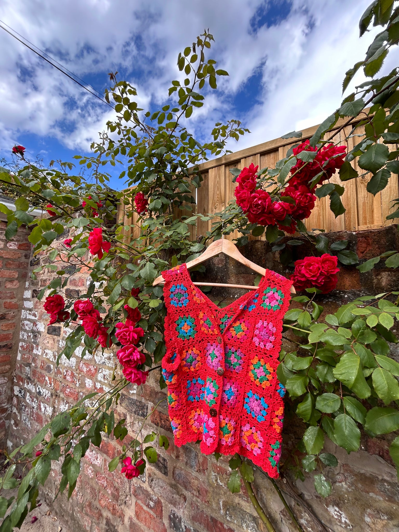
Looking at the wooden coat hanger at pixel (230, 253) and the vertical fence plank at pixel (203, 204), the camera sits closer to the wooden coat hanger.
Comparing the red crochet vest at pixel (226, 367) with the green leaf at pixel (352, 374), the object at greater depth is the red crochet vest.
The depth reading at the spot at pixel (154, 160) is 123.2 cm.
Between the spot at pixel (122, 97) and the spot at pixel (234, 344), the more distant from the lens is the spot at pixel (122, 97).
